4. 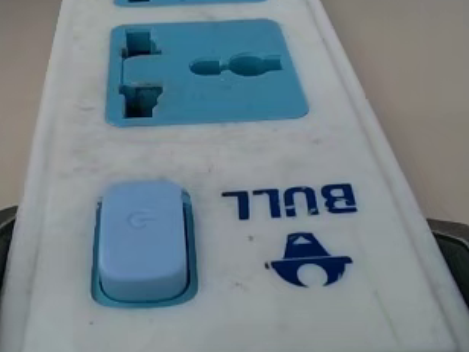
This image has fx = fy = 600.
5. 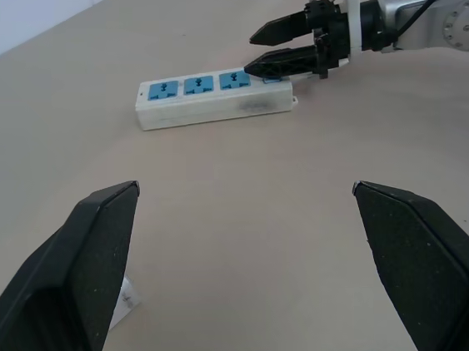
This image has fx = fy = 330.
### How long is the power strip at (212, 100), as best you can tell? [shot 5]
Approximately 17.3 cm

